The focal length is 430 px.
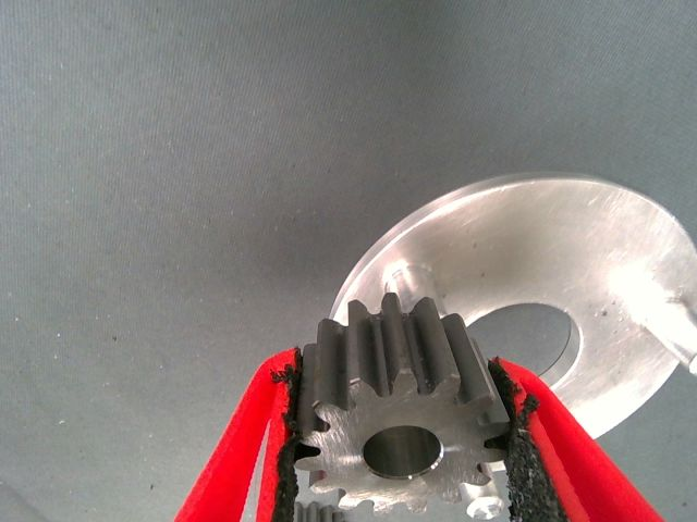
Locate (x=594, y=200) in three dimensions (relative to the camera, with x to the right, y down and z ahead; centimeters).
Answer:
(7.0, -1.9, 12.4)

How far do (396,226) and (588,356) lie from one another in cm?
9.2

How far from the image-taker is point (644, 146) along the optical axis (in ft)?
0.41

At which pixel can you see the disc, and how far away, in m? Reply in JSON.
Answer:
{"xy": [609, 250], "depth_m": 0.132}

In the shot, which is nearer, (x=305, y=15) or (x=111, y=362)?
(x=305, y=15)

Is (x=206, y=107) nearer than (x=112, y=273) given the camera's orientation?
Yes

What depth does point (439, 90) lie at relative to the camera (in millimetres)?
112

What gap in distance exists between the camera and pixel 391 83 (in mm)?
110

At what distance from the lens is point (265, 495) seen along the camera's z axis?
0.214 feet

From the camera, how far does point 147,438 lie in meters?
0.17

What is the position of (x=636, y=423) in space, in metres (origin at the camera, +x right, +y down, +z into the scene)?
(0.127, 0.072, 0.190)

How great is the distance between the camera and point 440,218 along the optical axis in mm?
123

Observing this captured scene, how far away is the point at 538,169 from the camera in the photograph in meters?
0.12

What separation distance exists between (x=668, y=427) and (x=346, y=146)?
7.78 inches

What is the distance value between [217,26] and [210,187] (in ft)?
0.13

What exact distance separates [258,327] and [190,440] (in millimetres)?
66

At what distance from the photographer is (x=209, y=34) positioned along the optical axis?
3.97 inches

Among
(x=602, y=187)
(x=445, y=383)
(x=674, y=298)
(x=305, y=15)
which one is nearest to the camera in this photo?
(x=445, y=383)
